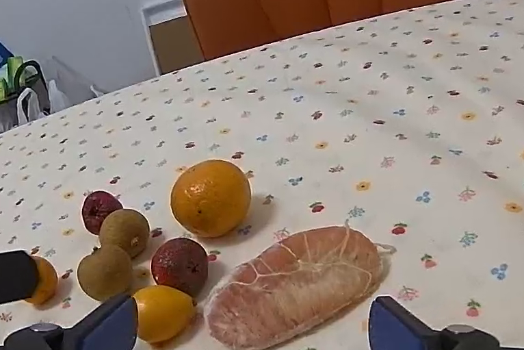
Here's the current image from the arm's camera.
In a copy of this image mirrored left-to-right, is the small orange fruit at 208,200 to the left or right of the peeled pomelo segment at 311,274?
right
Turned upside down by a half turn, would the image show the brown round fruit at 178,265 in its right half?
yes
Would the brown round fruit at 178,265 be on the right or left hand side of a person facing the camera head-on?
right
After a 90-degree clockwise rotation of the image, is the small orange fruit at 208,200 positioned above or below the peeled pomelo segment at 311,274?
above
